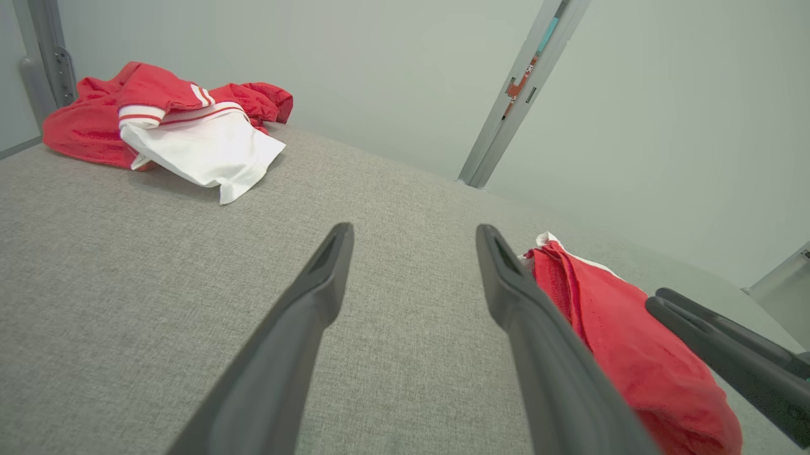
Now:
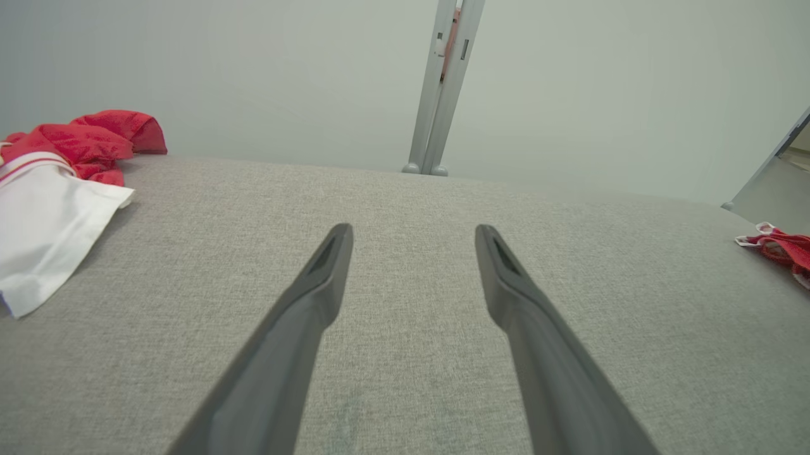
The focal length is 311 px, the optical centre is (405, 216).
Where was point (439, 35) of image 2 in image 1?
[512, 79]
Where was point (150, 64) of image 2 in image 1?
[275, 51]
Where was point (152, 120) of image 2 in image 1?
[290, 97]
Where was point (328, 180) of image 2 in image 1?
[409, 173]
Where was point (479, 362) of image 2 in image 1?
hidden
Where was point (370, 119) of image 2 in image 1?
[436, 135]
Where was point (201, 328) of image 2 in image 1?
hidden
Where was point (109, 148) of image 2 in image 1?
[266, 111]
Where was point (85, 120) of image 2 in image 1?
[250, 86]
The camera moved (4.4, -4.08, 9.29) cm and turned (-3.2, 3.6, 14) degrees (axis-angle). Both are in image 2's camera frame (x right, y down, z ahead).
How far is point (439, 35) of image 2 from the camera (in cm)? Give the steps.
In image 1: (512, 79)
Lens distortion: small
Corrected for the turn = (512, 79) rotated by (3.2, -3.6, -14) degrees = (455, 40)
Parallax in x = 455 - 439 = 16 px
Pixels from centre = 455 - 405 = 50 px
Depth = (focal length * move right - pixels from centre * move ahead) / parallax = (311 * 4.4 - 50 * 9.29) / 16 = (1368.4 - 464.5) / 16 = 903.9 / 16 = 56.5 cm
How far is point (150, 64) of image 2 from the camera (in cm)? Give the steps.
In image 1: (275, 51)
Lens distortion: too large to triangulate
Depth ~ 51.7 cm
